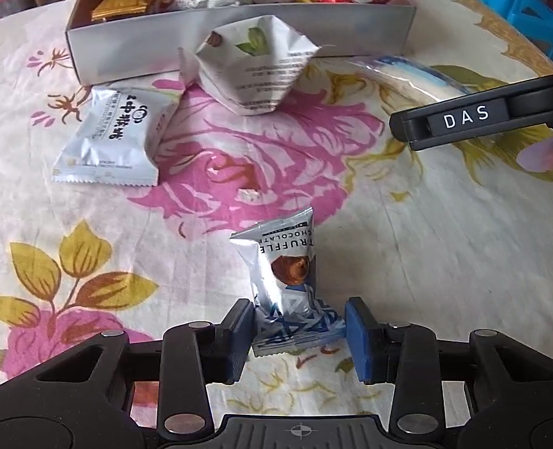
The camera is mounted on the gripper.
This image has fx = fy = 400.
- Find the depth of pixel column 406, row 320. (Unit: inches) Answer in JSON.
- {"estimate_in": 6.6}
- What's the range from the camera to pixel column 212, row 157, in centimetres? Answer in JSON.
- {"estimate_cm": 21.6}
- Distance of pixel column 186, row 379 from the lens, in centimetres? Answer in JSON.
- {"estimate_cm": 7.7}
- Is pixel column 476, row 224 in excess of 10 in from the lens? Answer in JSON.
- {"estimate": false}
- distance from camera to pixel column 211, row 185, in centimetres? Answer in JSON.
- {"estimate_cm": 20.7}
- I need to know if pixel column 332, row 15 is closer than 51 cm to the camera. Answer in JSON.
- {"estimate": true}
